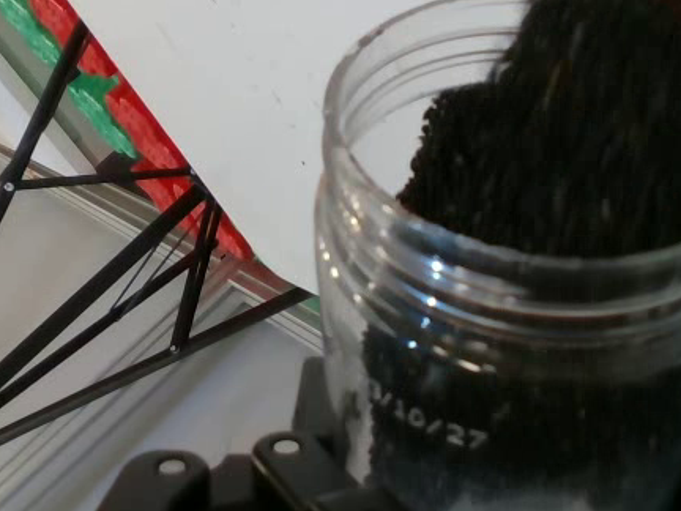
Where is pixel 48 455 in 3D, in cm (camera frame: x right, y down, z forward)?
(-36.4, 24.9, 118.4)

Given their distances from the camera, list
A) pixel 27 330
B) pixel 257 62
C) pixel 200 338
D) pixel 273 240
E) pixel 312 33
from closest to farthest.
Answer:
1. pixel 312 33
2. pixel 257 62
3. pixel 273 240
4. pixel 200 338
5. pixel 27 330

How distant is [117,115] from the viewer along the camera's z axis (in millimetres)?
1178

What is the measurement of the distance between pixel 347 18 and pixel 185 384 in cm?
85.3

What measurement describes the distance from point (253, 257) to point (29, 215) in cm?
97.2

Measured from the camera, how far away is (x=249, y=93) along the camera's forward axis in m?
0.64

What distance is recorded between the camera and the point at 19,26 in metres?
1.24

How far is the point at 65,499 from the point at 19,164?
443 millimetres

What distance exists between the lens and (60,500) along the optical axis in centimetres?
119.3

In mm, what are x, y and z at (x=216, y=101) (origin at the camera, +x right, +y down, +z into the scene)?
(-91, -114, 698)

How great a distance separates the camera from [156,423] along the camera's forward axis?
1.21 meters

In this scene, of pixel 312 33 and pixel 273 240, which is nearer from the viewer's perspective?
pixel 312 33

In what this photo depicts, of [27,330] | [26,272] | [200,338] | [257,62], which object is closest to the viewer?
[257,62]

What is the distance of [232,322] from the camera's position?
37.02 inches

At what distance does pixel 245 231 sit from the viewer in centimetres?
90.7

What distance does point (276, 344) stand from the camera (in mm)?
1212

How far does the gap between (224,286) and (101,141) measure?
0.31 m

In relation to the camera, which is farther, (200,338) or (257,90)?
(200,338)

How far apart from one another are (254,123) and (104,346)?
2.513 ft

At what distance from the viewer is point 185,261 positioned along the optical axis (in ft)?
3.96

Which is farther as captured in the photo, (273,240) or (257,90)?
(273,240)

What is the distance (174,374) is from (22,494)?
0.23 metres

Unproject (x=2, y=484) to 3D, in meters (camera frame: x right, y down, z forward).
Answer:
(-0.419, 0.285, 1.178)
